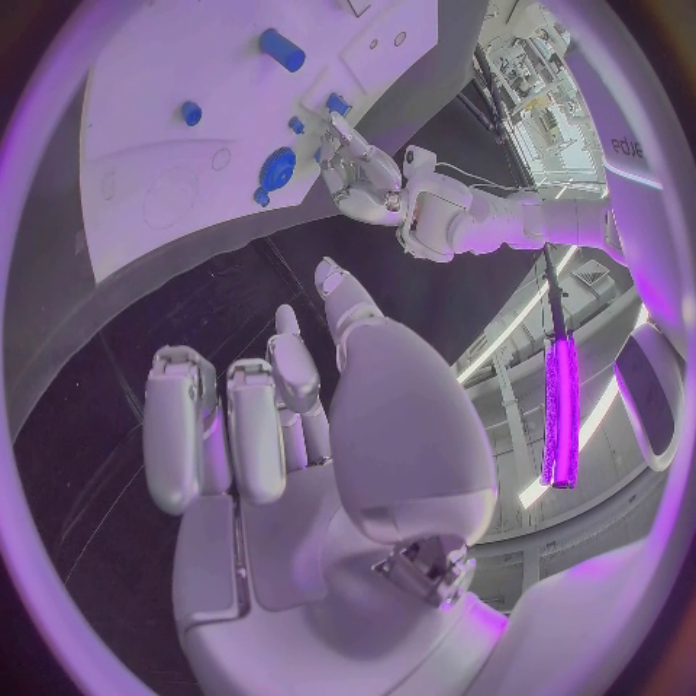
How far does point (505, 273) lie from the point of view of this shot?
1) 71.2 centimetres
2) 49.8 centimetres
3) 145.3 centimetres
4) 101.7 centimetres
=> 4
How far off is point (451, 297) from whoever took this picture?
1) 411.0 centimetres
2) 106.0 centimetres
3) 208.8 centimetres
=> 2
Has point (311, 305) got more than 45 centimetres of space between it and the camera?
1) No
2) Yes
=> 2
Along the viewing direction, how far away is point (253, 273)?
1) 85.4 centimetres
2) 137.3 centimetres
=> 1
